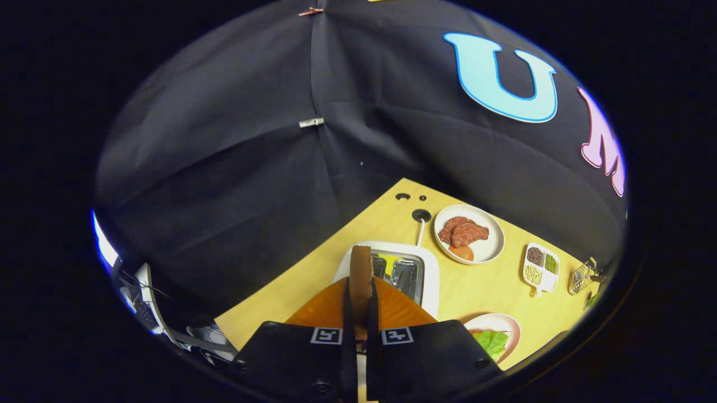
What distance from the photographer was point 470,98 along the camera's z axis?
33.8cm

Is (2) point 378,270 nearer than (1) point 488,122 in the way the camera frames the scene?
Yes

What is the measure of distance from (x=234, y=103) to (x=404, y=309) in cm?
67.8

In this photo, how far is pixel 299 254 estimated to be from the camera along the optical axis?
0.87 m

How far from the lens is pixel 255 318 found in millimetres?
277

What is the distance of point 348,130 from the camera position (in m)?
0.66

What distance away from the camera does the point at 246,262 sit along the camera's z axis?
2.160 feet

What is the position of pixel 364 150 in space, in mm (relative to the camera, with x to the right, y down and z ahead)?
(4, -270, 710)

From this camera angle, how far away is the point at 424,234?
1.483ft

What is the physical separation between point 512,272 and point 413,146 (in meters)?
0.54

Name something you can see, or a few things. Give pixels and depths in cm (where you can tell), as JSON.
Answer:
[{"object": "white toaster", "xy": [430, 280], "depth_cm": 19.1}, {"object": "round plate", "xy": [512, 324]}, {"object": "wire basket", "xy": [582, 275]}, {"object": "yellow wooden table", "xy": [487, 290], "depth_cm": 30.5}, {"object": "leafy greens", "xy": [493, 342]}]

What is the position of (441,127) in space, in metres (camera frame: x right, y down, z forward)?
(0.229, -0.276, 0.462)

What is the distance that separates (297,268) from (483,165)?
59.8cm

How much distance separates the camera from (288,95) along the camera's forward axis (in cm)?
49.7

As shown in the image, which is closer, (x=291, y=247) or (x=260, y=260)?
(x=260, y=260)

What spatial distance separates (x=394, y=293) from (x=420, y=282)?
93 mm

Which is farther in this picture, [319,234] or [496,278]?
[319,234]

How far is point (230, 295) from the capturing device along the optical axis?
623 mm
